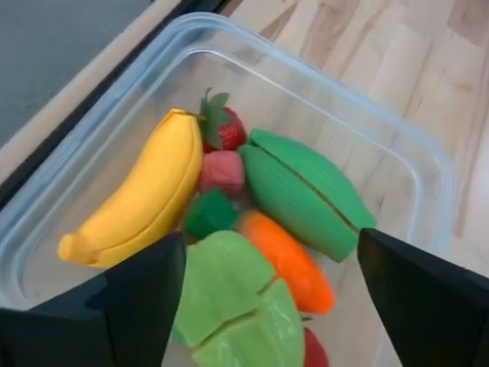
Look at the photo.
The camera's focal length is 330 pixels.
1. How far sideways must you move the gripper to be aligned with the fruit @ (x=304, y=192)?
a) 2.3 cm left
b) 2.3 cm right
b
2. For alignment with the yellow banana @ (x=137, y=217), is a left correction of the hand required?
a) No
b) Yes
b
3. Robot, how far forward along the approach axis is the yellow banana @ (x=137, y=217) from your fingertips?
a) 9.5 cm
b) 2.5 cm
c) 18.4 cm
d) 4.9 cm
d
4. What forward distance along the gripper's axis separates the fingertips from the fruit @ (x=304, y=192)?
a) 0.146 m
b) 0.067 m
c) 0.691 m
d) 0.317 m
b
